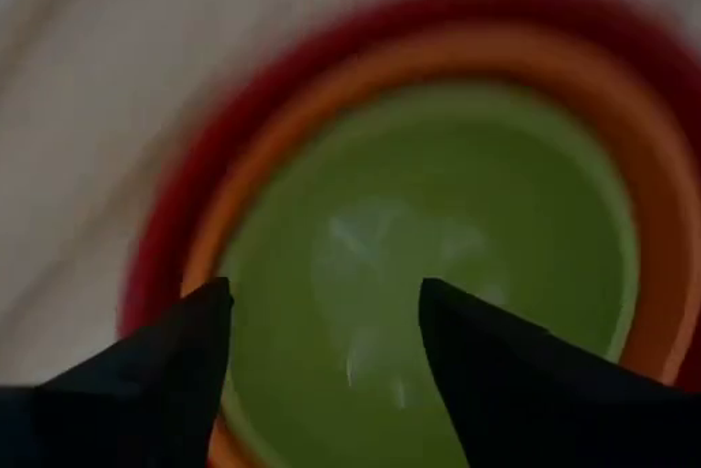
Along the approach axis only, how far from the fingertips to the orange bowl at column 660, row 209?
8.6 cm
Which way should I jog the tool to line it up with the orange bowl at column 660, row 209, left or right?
right
